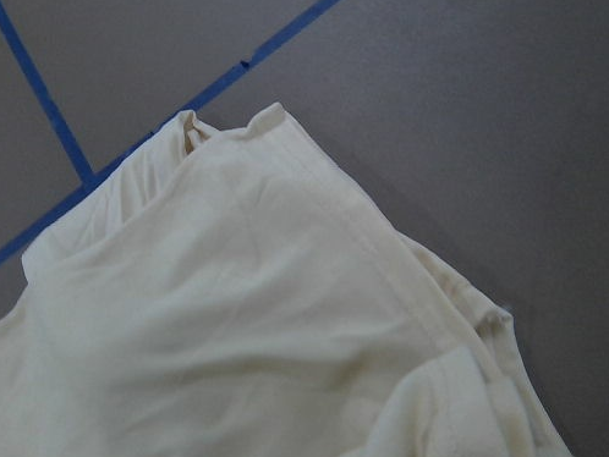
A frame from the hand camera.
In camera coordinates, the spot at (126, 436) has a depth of 304 millimeters.
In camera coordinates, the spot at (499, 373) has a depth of 252 millimeters.
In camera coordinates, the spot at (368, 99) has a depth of 331 millimeters.
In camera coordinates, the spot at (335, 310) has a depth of 289 millimeters.
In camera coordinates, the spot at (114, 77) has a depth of 400 millimeters.
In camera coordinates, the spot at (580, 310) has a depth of 261 millimeters.
